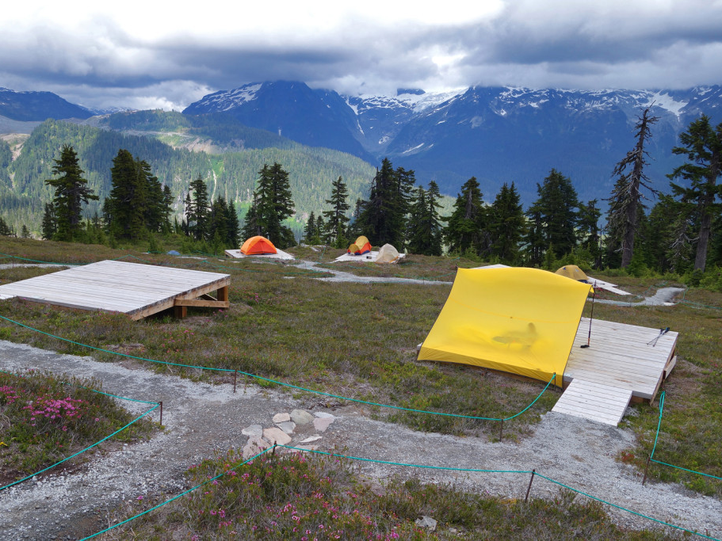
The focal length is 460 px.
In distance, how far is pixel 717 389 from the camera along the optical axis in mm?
12275

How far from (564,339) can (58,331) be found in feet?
42.1

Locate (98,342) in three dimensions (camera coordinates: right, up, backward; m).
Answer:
(-6.30, -1.73, -10.73)

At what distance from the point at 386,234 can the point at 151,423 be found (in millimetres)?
54860

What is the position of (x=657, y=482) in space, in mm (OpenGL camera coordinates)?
(4618, -3316, -7257)

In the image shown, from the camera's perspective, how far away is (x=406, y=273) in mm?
36256

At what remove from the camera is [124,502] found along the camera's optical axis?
5321 mm

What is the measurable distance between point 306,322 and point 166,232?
6980 centimetres

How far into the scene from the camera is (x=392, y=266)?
40.9 meters

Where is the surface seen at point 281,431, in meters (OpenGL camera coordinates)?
(-1.32, -2.68, -7.54)

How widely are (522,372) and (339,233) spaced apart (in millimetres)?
56800

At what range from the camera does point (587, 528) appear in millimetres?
5695

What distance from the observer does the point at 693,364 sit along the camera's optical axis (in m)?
14.7

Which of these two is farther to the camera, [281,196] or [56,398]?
[281,196]

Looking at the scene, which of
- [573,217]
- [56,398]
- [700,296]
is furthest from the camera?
[573,217]

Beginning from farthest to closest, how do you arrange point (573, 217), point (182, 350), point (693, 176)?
1. point (573, 217)
2. point (693, 176)
3. point (182, 350)

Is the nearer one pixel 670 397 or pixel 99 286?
pixel 670 397

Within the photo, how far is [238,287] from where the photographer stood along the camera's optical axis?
2091 cm

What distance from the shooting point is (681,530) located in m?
5.99

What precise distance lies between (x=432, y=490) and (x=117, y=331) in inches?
355

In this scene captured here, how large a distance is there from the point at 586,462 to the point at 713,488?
5.69ft

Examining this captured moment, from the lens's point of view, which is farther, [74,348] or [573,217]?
[573,217]

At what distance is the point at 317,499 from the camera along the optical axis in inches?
218
